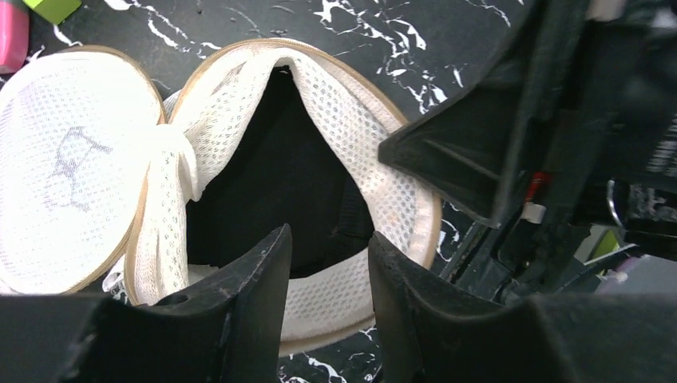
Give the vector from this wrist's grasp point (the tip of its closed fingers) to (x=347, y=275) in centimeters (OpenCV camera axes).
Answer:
(1.1, 2.9, 5.5)

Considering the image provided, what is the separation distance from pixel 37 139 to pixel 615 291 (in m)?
0.508

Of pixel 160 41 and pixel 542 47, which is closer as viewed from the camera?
pixel 542 47

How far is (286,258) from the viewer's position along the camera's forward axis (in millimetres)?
139

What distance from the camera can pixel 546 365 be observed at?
31mm

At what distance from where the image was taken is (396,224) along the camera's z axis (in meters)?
0.208

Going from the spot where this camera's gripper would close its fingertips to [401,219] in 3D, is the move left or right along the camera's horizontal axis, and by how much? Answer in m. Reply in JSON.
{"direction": "right", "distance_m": 0.044}

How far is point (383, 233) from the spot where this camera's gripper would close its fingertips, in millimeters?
68

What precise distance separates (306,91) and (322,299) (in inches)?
4.65

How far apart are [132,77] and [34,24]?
100mm

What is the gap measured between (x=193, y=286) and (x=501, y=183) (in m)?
0.125

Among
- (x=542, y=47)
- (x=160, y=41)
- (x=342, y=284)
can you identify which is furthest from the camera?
(x=160, y=41)

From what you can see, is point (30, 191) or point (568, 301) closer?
point (568, 301)

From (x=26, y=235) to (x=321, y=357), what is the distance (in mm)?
233

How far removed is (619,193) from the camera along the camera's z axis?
248 mm

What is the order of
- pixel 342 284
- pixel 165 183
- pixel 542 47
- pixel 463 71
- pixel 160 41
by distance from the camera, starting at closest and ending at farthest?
1. pixel 542 47
2. pixel 165 183
3. pixel 342 284
4. pixel 160 41
5. pixel 463 71

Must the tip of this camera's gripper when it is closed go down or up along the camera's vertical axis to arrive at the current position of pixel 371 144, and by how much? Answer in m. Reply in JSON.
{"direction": "up", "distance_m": 0.048}

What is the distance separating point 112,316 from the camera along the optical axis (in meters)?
0.038

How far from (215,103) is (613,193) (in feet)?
0.930

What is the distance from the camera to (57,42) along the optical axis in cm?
24.5

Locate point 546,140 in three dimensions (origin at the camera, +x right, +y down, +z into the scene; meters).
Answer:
(0.083, -0.021, 0.133)

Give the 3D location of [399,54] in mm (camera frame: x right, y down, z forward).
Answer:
(57, -118, 289)

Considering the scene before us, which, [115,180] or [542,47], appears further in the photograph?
[115,180]

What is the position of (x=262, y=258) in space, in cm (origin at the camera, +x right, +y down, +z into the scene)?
(-2.2, 2.0, 10.7)

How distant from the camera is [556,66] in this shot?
0.112m

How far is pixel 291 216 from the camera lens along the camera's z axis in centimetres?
25.4

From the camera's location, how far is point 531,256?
317mm
